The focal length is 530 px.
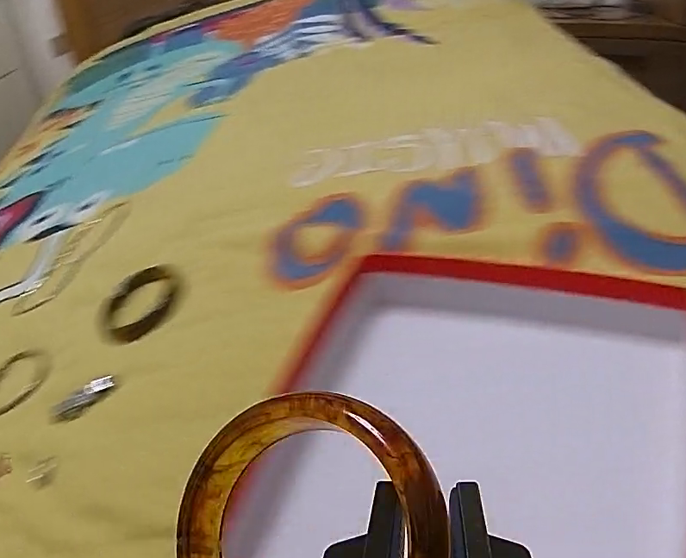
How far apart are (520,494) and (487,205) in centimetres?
23.6

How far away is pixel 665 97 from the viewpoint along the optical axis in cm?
136.1

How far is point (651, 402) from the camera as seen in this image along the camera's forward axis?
0.771 feet

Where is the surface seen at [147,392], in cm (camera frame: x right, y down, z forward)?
(-13.2, 7.1, 33.2)

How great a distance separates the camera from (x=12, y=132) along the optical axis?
1688 millimetres

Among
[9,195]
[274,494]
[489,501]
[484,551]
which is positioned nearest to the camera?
[484,551]

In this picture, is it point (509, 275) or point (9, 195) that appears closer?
point (509, 275)

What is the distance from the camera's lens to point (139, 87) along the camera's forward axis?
1190 millimetres

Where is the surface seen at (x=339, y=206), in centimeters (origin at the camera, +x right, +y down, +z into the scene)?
(-0.4, -6.2, 45.0)

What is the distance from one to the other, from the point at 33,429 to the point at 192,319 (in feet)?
0.50

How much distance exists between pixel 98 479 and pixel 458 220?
11.96 inches

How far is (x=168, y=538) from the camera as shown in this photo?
24.4cm

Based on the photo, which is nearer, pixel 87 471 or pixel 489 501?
pixel 489 501

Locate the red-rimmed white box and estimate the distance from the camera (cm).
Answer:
(532, 283), 28.6 cm

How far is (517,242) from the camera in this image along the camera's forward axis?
34.9 centimetres

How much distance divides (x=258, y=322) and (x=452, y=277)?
5.27 inches

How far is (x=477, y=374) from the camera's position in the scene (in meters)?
0.28

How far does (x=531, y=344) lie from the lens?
28.6cm

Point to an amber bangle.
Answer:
(277, 454)
